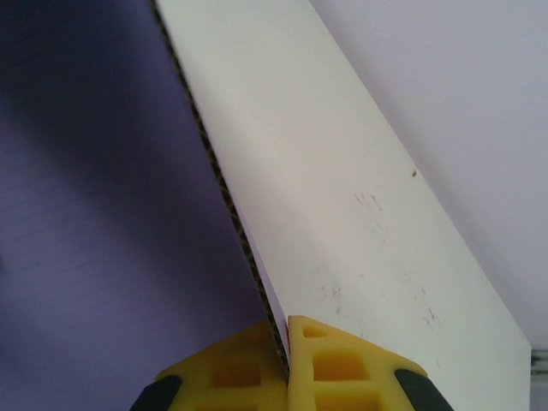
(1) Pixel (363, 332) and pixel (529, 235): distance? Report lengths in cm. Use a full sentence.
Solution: The Euclidean distance from pixel (363, 332) to pixel (529, 235) measures 28.5cm.
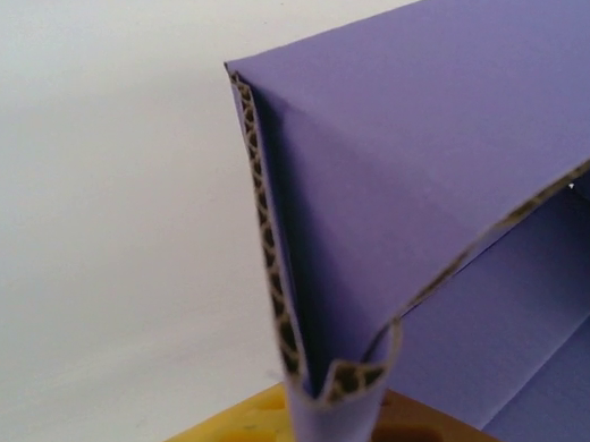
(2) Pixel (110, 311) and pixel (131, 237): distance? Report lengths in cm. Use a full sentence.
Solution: The Euclidean distance from pixel (110, 311) to pixel (131, 237) measures 4.8cm.
